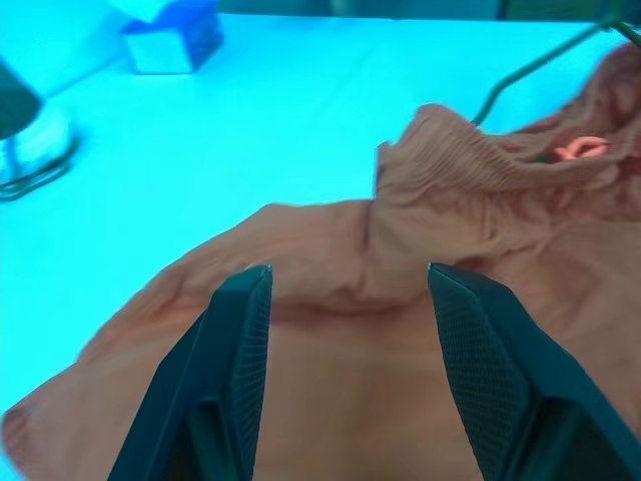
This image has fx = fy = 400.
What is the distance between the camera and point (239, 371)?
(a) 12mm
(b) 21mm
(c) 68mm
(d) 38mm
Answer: c
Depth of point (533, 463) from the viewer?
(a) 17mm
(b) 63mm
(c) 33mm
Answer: b
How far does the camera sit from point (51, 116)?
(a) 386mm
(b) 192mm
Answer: a
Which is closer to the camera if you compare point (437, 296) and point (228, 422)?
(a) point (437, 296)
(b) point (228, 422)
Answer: b
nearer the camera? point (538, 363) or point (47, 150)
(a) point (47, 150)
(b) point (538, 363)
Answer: b
